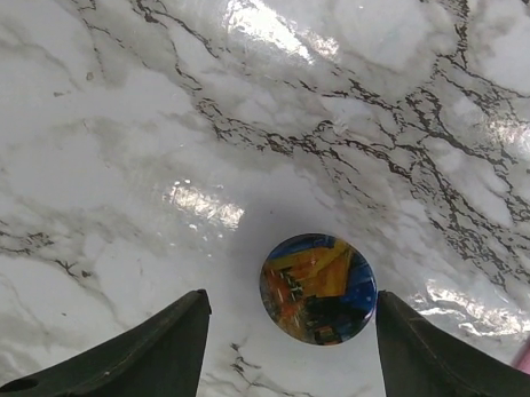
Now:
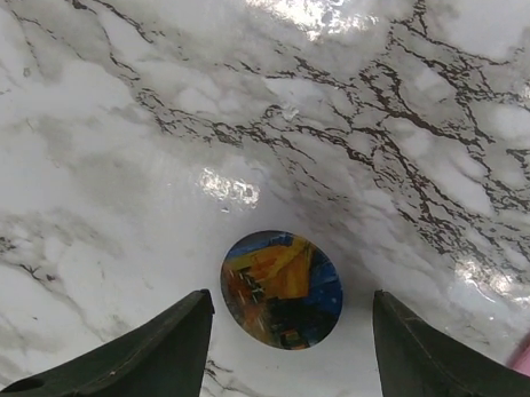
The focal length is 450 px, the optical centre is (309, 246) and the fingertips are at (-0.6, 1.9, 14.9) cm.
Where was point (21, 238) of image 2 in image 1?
[60, 234]
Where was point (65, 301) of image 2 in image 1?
[98, 297]
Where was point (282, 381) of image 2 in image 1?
[308, 377]
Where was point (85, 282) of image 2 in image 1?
[121, 278]
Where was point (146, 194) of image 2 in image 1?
[195, 195]
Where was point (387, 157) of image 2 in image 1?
[424, 171]
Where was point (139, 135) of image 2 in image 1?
[194, 141]
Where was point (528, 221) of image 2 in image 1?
out of view
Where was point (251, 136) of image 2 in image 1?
[302, 147]
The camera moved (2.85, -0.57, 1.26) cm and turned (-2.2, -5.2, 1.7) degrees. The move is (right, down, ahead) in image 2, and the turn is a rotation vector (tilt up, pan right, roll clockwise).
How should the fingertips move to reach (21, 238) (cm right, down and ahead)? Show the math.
Same point in image 1: (60, 234)
Lens distortion: small
Without the rotation = (60, 234) rotated by (2.2, 5.2, -1.7) degrees = (110, 224)
Parallax in x = 110 − 21 = 89 px
Pixels from centre = 110 − 309 = -199 px
Depth = (focal length × move right − pixels from centre × move ahead) / parallax = (450 × 2.85 − (-199) × 1.26) / 89 = (1282.5 − (-250.74)) / 89 = 1533.24 / 89 = 17.2 cm
Right of the camera ≈ -11.2 cm
Down from the camera ≈ -0.3 cm
From the fingertips = (right, down, depth) − fingertips = (-11.2, -0.3, 17.2) − (-0.6, 1.9, 14.9) = (-10.6, -2.2, 2.3) cm
Would closing now pinch that exact spot? no
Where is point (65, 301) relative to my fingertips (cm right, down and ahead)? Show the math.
Same point in image 1: (98, 297)
Lens distortion: small
Without the rotation = (98, 297) rotated by (2.2, 5.2, -1.7) degrees = (148, 283)
Parallax in x = 148 − 65 = 83 px
Pixels from centre = 148 − 309 = -161 px
Depth = (focal length × move right − pixels from centre × move ahead) / parallax = (450 × 2.85 − (-161) × 1.26) / 83 = (1282.5 − (-202.86)) / 83 = 1485.36 / 83 = 17.9 cm
Right of the camera ≈ -9.9 cm
Down from the camera ≈ 2.2 cm
From the fingertips = (right, down, depth) − fingertips = (-9.9, 2.2, 17.9) − (-0.6, 1.9, 14.9) = (-9.3, 0.3, 3.0) cm
Would closing now pinch that exact spot? no
